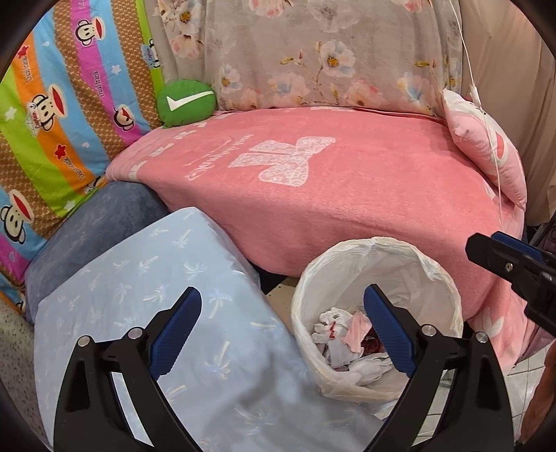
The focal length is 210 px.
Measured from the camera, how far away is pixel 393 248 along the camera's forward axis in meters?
0.314

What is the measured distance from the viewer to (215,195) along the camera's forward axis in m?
0.478

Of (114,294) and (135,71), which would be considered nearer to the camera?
(114,294)

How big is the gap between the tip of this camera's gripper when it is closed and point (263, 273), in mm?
460

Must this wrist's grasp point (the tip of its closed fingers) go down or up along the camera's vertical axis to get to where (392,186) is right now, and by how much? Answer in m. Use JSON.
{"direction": "up", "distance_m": 0.116}

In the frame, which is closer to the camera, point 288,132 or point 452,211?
point 452,211

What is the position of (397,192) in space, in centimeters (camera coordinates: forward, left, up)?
(37.2, -22.4, 6.9)

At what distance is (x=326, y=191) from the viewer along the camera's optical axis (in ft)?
1.299

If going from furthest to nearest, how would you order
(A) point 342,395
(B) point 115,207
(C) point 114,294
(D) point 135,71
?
(D) point 135,71 > (B) point 115,207 > (C) point 114,294 > (A) point 342,395

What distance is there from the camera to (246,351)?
23.7cm

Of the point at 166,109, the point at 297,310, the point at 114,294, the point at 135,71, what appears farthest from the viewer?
the point at 166,109

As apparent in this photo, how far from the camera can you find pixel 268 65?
2.564ft

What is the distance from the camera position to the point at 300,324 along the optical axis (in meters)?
0.240

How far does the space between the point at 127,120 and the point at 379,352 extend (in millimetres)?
1346

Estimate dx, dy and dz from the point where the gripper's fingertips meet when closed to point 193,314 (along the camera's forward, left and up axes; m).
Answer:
(-0.032, 0.047, -0.011)

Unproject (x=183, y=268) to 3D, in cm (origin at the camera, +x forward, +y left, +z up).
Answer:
(34.9, 17.8, -7.5)

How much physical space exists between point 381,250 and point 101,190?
1.145m

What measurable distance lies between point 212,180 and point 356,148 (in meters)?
0.378

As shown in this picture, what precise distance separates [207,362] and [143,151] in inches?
36.89

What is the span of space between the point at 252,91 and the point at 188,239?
2.972 ft

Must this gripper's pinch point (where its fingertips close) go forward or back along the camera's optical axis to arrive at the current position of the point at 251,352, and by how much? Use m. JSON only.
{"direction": "forward", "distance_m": 0.104}

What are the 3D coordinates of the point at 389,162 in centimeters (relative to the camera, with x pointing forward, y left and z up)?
(45.0, -25.6, 15.5)

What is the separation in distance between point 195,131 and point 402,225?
2.911 ft

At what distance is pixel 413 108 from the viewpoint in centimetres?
65.8

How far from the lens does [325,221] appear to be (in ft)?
1.260

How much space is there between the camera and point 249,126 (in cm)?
75.8
